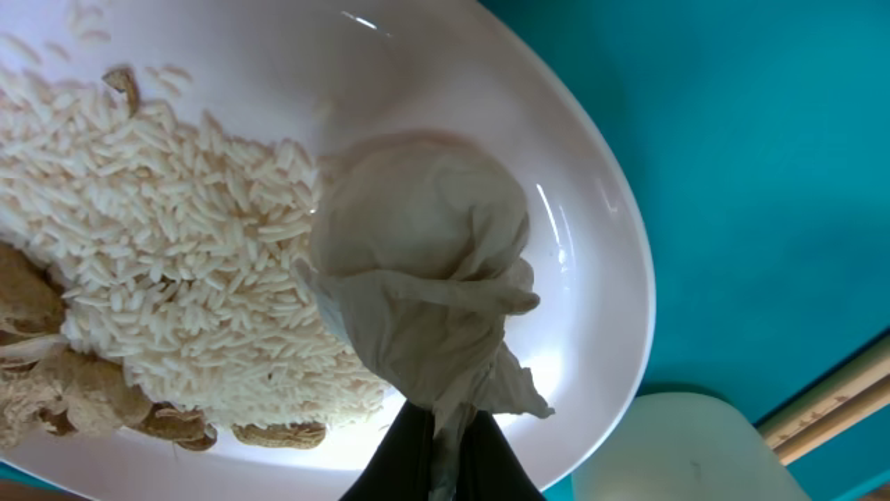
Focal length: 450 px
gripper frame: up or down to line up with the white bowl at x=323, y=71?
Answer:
up
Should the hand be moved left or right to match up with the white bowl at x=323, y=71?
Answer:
left
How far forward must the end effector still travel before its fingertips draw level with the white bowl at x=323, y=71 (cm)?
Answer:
1.9 centimetres
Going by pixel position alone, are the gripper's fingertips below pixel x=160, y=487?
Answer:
no
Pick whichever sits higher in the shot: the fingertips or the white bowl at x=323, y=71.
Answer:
the white bowl at x=323, y=71
